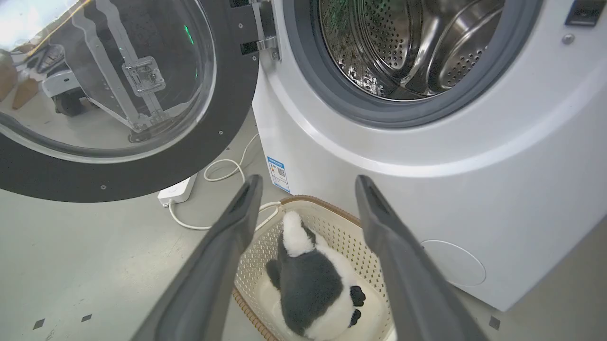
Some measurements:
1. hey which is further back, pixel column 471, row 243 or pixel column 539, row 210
pixel column 471, row 243
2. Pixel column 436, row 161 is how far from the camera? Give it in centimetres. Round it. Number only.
35
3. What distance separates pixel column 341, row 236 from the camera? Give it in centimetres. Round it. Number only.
48
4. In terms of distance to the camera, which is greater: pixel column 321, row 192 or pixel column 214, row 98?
pixel column 321, row 192
